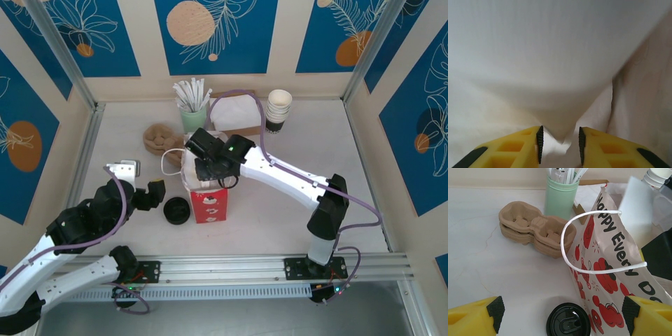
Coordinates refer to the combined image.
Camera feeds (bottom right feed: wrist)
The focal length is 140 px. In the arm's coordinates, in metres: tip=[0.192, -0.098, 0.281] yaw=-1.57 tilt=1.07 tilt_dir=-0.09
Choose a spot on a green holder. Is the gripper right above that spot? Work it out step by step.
Green holder: pixel (560, 197)
Spot straight below the gripper: (543, 334)
Offset right in the image ≈ 0.022 m
Offset up in the image ≈ 0.361 m
Image right, in the arm's axes = (cos(yaw), sin(yaw)) = (cos(-1.57), sin(-1.57)) = (0.001, -1.000)
Image up, in the arm's axes = (-sin(yaw), cos(yaw)) = (1.000, 0.001)
Move = offset right * image right + offset up * image up = 0.022 * (0.001, -1.000) + 0.361 * (1.000, 0.001) = (0.361, -0.022) m
New position = tip + move = (0.192, -0.098) + (0.361, -0.022) = (0.553, -0.120) m
Distance to move = sqrt(0.361^2 + (-0.022)^2) = 0.362 m
Lined up (within 0.02 m)? 0.362 >= 0.02, so no
